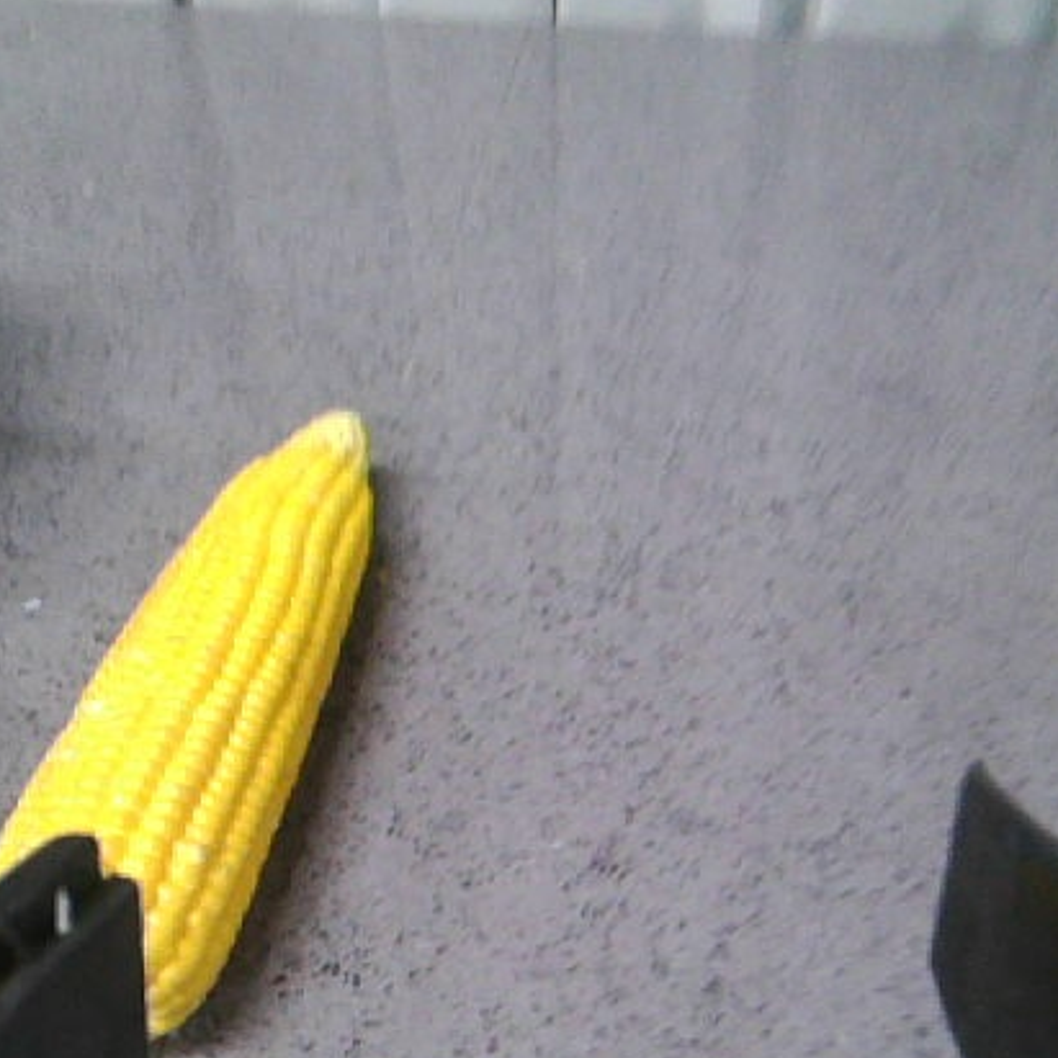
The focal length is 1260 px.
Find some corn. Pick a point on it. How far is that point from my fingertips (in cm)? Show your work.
Where the fingertips would meet: pixel (539, 915), depth ≈ 11.7 cm
Corn: pixel (173, 763), depth ≈ 25.5 cm
Ahead = object depth − fingertip depth = 25.5 − 11.7 = 13.8 cm
Right of the fingertips ≈ -7.0 cm
Down from the fingertips ≈ 0.7 cm
Distance = √(ahead² + right² + down²) = √(13.8² + (-7.0)² + 0.7²) = 15.5 cm
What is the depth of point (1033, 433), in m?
0.40
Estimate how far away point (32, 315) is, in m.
0.45
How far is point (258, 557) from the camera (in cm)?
29.9
